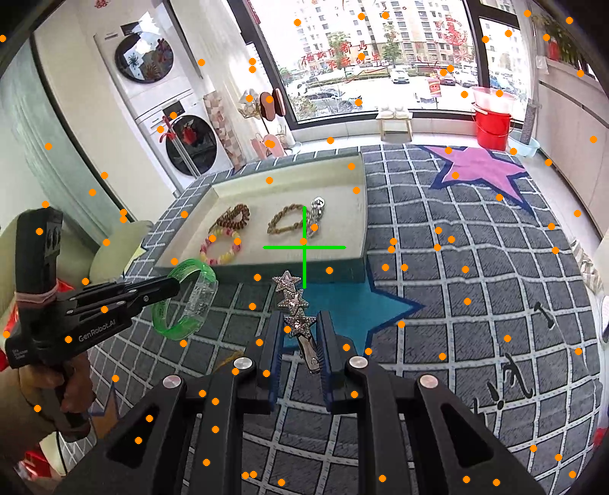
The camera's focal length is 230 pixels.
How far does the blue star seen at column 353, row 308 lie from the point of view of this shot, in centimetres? 20.1 cm from the camera.
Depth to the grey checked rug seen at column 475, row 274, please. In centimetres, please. Somewhere near 17.5 cm.
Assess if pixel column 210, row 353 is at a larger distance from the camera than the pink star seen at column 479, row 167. No.
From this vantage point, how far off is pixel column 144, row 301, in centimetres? Around 16.1 cm.
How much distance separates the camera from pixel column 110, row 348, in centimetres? I'd say 26.1 cm.
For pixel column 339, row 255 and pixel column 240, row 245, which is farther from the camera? The more distant is pixel column 240, row 245.
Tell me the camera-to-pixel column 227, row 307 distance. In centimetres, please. Close to 24.7 cm.
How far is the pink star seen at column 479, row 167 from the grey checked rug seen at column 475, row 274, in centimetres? Just about 21.9 cm.
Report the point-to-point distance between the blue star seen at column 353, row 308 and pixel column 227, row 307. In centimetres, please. About 13.5 cm, straight-line.
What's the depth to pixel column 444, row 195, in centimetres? Its depth is about 25.3 cm.
